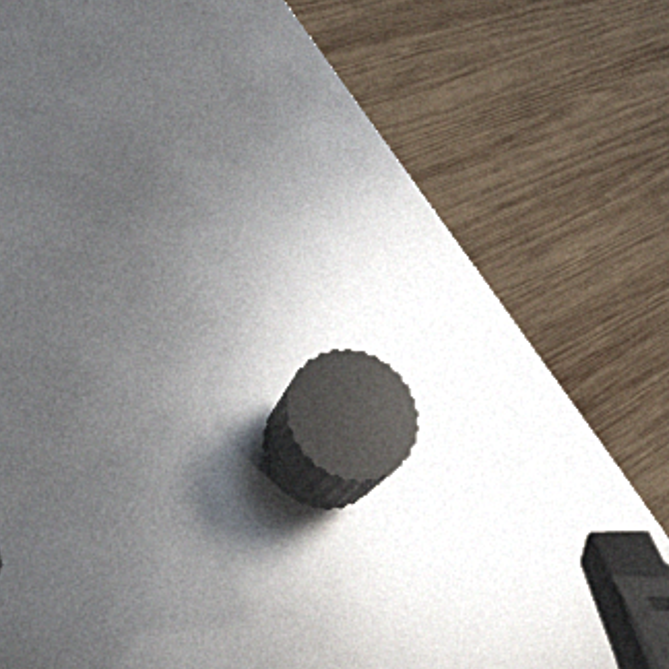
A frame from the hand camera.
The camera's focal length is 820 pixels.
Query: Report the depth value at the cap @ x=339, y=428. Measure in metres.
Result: Depth: 0.181 m.
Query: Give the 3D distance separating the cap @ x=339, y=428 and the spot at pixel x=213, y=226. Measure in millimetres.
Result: Straight line: 75 mm.
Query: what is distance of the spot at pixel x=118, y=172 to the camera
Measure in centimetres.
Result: Approximately 22.2 cm.
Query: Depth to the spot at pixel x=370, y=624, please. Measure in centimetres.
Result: Maybe 19.0 cm.
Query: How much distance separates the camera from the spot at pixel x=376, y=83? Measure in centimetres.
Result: I'd say 115.7 cm.
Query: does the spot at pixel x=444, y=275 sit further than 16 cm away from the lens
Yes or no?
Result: Yes
